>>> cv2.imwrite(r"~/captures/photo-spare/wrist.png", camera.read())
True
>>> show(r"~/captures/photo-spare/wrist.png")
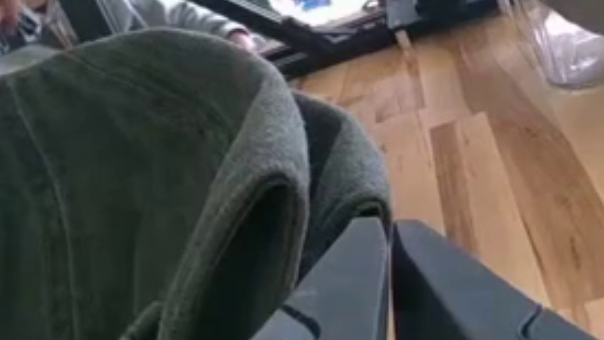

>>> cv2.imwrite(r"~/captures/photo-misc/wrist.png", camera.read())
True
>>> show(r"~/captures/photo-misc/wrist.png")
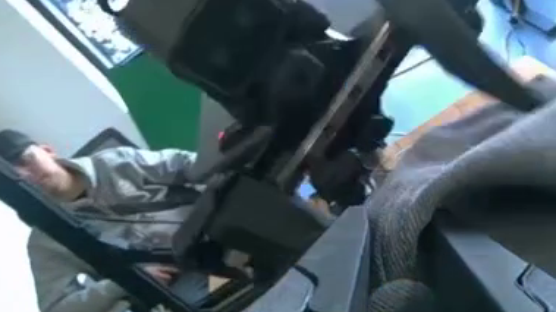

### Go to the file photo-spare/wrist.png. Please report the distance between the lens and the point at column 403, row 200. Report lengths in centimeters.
45

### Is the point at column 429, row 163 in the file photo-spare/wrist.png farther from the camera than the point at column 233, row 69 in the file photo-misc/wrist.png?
yes

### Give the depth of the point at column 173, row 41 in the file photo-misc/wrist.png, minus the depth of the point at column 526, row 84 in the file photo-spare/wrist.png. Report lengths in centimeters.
-33

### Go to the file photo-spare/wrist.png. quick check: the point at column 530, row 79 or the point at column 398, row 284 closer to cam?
point at column 398, row 284

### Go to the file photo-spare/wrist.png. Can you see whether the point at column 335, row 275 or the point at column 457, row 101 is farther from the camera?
point at column 457, row 101

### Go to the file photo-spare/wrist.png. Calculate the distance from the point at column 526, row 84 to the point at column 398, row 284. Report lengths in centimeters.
47

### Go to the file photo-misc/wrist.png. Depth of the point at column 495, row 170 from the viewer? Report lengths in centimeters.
9

